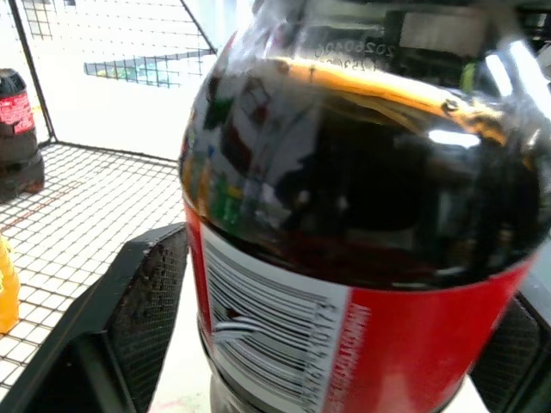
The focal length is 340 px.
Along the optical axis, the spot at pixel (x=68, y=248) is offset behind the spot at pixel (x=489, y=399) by 20.6cm.
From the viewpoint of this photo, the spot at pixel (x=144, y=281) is 6.9cm away.
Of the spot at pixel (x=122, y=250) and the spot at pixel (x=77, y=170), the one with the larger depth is the spot at pixel (x=77, y=170).
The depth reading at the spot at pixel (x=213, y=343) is 7.0cm.
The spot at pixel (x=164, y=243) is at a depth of 7.8cm.
